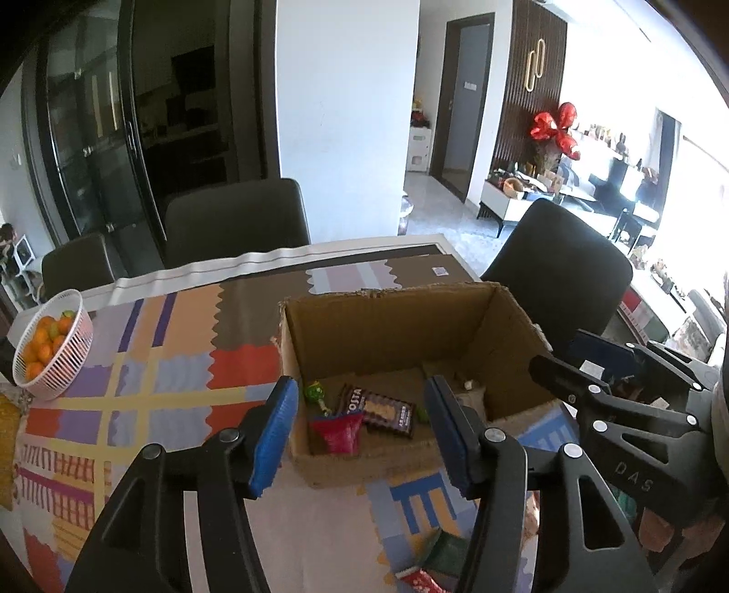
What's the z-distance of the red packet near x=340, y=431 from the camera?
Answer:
0.275 meters
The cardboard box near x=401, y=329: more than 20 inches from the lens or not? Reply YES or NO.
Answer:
NO
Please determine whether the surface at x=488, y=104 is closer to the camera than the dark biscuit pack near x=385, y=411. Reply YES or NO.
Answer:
NO
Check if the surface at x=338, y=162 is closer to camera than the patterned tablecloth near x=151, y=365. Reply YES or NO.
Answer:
NO
